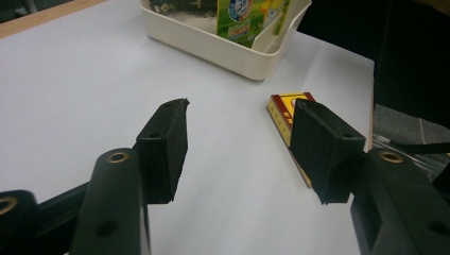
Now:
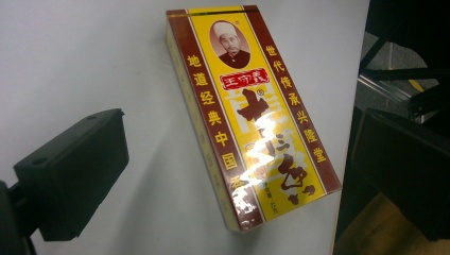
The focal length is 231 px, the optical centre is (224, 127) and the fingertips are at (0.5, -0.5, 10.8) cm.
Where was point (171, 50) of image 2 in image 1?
[272, 111]
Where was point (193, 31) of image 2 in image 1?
[283, 102]
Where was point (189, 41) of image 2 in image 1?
[283, 106]
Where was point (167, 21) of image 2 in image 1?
[270, 99]
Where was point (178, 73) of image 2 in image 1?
[276, 121]
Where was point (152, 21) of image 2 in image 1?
[260, 101]
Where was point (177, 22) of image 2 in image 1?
[276, 98]
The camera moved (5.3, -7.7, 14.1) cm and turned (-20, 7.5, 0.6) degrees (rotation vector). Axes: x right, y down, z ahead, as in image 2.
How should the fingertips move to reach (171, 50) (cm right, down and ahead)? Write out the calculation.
Same point in image 1: (272, 111)
Lens distortion: small
Without the rotation = (272, 111) rotated by (20, -7.5, -0.6) degrees = (243, 25)
Shift in x = 243 - 171 = 72 px
Pixels from centre = 243 - 224 = 19 px
Depth = (focal length × move right - pixels from centre × move ahead) / shift = (231 × 5.3 - 19 × 14.1) / 72 = (1224.3 - 267.9) / 72 = 956.4 / 72 = 13.3 cm
Right of the camera = (x - centre x) × depth / focal length = (171 - 224) × 13.3 / 231 = -3.1 cm
Down from the camera = (y - centre y) × depth / focal length = (50 - 127) × 13.3 / 231 = -4.4 cm
From the fingertips = (right, down, depth) - fingertips = (-3.1, -4.4, 13.3) - (0.5, -0.5, 10.8) = (-3.6, -3.9, 2.5) cm
Between the fingers? no
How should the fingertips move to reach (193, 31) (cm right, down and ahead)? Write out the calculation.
Same point in image 1: (283, 102)
Lens distortion: small
Without the rotation = (283, 102) rotated by (20, -7.5, -0.6) degrees = (255, 15)
Shift in x = 255 - 193 = 62 px
Pixels from centre = 255 - 224 = 31 px
Depth = (focal length × move right - pixels from centre × move ahead) / shift = (231 × 5.3 - 31 × 14.1) / 62 = (1224.3 - 437.1) / 62 = 787.2 / 62 = 12.7 cm
Right of the camera = (x - centre x) × depth / focal length = (193 - 224) × 12.7 / 231 = -1.7 cm
Down from the camera = (y - centre y) × depth / focal length = (31 - 127) × 12.7 / 231 = -5.3 cm
From the fingertips = (right, down, depth) - fingertips = (-1.7, -5.3, 12.7) - (0.5, -0.5, 10.8) = (-2.2, -4.8, 1.9) cm
Between the fingers? no
